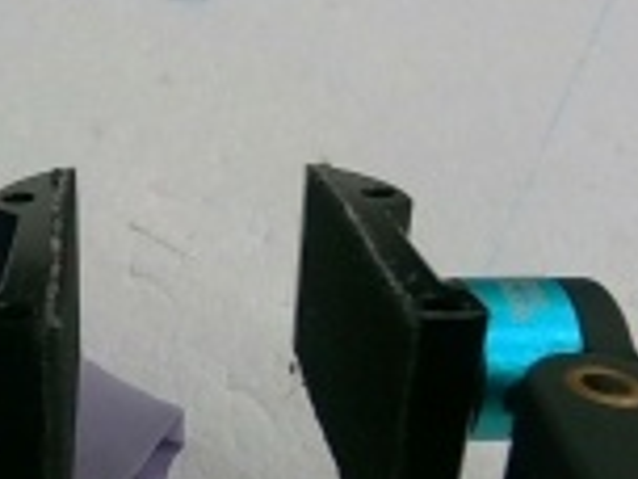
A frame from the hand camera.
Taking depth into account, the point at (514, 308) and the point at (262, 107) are 0.128 m apart.
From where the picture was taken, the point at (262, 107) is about 0.209 m away.
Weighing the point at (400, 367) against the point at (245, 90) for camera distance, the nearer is the point at (400, 367).
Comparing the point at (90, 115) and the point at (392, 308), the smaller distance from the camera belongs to the point at (392, 308).
